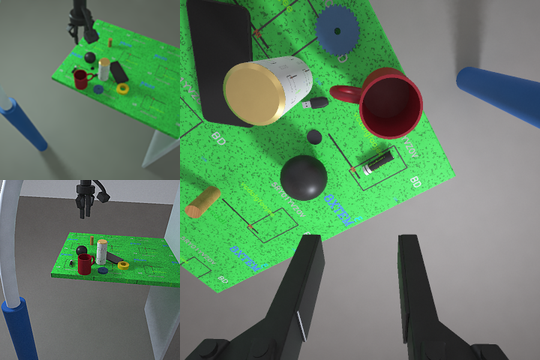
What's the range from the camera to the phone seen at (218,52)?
12.7 inches.

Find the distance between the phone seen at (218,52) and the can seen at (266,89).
6.4 inches.

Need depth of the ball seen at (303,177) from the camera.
13.4 inches.

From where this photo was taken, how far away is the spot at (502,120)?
42.5 inches.

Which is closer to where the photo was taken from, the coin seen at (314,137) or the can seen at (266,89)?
The can.

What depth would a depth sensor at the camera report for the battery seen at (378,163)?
15.0 inches.

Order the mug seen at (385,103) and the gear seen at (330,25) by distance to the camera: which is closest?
The gear.

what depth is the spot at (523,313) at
66.4 inches.

